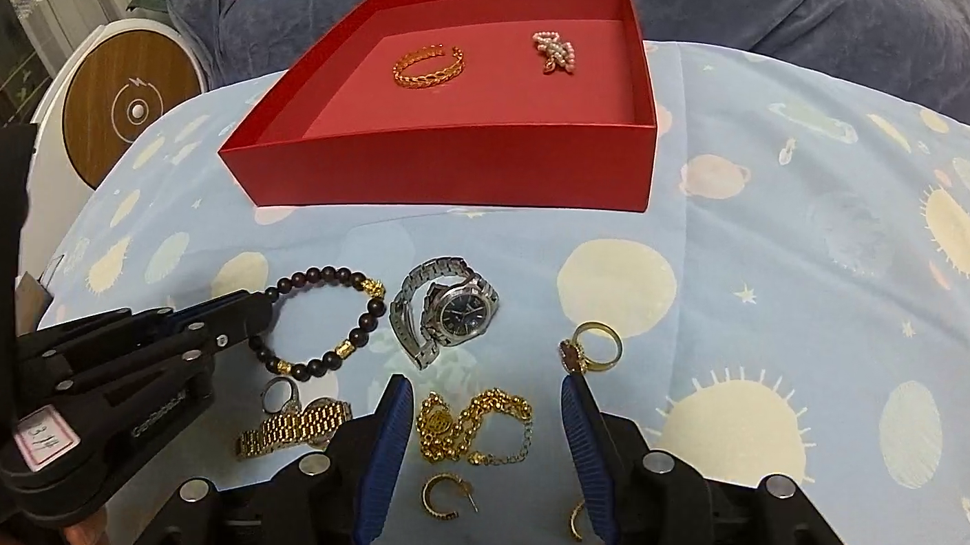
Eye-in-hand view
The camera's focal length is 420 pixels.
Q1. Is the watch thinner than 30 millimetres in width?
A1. No

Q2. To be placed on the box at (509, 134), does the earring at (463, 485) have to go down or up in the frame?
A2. up

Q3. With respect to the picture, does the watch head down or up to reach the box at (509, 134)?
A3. up

